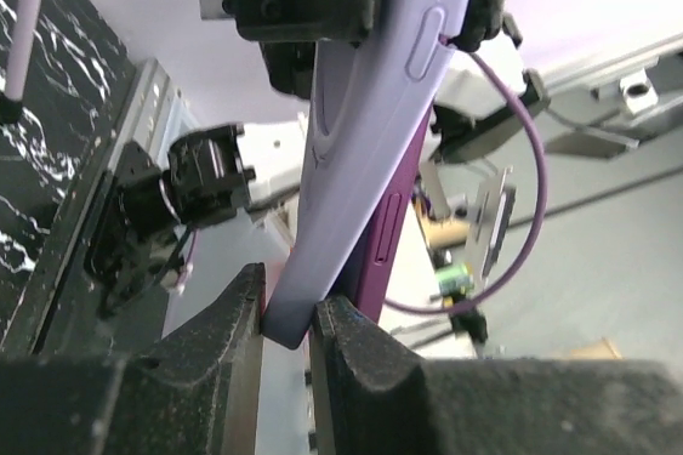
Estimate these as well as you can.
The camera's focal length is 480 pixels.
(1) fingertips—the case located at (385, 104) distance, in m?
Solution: 0.08 m
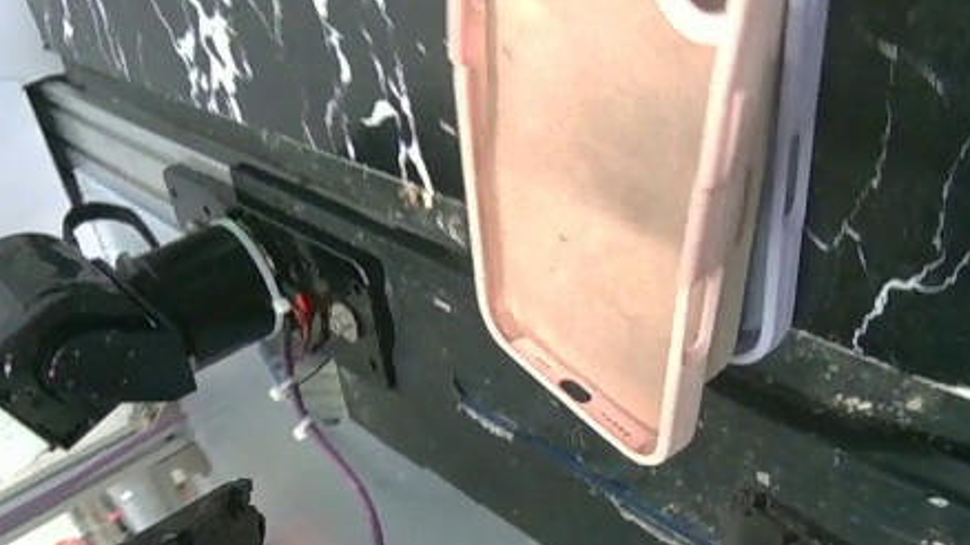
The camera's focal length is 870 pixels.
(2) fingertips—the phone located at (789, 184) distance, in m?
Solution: 0.10 m
